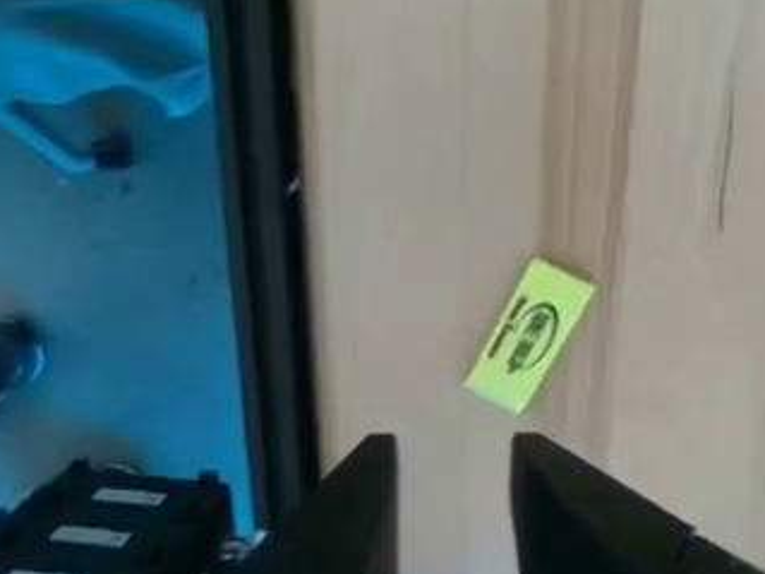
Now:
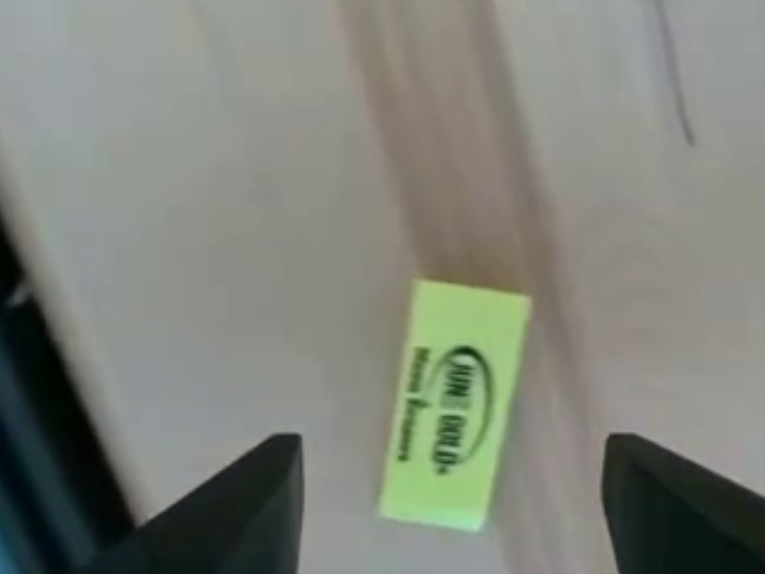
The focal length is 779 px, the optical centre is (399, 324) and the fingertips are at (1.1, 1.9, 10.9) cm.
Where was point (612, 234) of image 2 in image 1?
[654, 266]
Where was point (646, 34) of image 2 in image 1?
[715, 156]
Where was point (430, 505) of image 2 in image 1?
[497, 389]
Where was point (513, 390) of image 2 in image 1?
[567, 337]
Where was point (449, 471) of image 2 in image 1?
[514, 372]
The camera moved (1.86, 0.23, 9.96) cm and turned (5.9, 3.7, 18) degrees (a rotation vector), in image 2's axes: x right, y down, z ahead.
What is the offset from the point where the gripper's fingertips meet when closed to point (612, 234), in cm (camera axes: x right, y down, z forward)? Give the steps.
In image 1: (654, 266)
Lens distortion: small
With the camera's turn undone = (654, 266) rotated by (-5.9, -3.7, -18) degrees = (581, 279)
Disparity in y = 279 - 234 = 45 px
Pixels from centre = 279 - 324 = -45 px
Depth = (focal length * move down - pixels from centre * move ahead) / disparity = (779 * 0.23 - (-45) * 9.96) / 45 = (179.17 - (-448.2)) / 45 = 627.37 / 45 = 13.9 cm
Right of the camera = (x - centre x) * depth / focal length = (612 - 399) * 13.9 / 779 = 3.8 cm
Down from the camera = (y - centre y) * depth / focal length = (234 - 324) * 13.9 / 779 = -1.6 cm
Offset = (right, down, depth) - fingertips = (3.8, -1.6, 13.9) - (1.1, 1.9, 10.9) = (2.7, -3.5, 3.0) cm
Between the fingers? no
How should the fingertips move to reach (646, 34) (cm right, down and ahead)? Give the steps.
In image 1: (715, 156)
Lens distortion: small
With the camera's turn undone = (715, 156) rotated by (-5.9, -3.7, -18) degrees = (601, 162)
Disparity in y = 162 - 34 = 128 px
Pixels from centre = 162 - 324 = -162 px
Depth = (focal length * move down - pixels from centre * move ahead) / disparity = (779 * 0.23 - (-162) * 9.96) / 128 = (179.17 - (-1613.52)) / 128 = 1792.69 / 128 = 14.0 cm
Right of the camera = (x - centre x) * depth / focal length = (646 - 399) * 14.0 / 779 = 4.4 cm
Down from the camera = (y - centre y) * depth / focal length = (34 - 324) * 14.0 / 779 = -5.2 cm
Offset = (right, down, depth) - fingertips = (4.4, -5.2, 14.0) - (1.1, 1.9, 10.9) = (3.3, -7.1, 3.1) cm
Between the fingers? no
